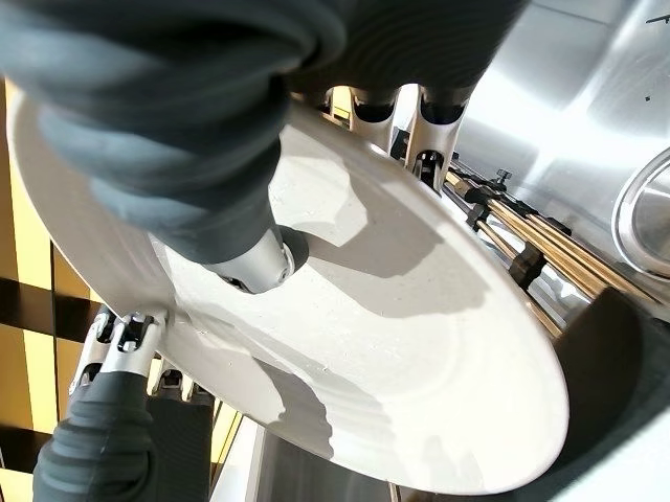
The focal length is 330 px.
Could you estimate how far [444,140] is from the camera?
0.403 ft

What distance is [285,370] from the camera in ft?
0.764

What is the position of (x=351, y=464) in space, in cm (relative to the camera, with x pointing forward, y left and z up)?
(22.4, -2.2, -13.3)

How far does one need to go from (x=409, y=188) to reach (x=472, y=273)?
0.128 feet

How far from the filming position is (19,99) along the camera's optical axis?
0.118m

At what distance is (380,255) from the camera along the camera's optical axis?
0.432ft

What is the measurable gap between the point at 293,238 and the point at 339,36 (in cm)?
9.2

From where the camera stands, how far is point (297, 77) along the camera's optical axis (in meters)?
0.070

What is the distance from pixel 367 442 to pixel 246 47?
0.235 metres

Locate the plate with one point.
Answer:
(398, 314)

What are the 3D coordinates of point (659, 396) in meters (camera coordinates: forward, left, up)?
(0.135, -0.140, -0.054)

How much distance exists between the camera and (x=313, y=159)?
99mm

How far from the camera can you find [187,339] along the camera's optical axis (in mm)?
236

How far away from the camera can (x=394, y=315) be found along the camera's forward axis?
0.509 ft

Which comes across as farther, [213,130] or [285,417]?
[285,417]

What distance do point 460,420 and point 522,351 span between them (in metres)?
0.086

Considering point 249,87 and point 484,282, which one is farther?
point 484,282
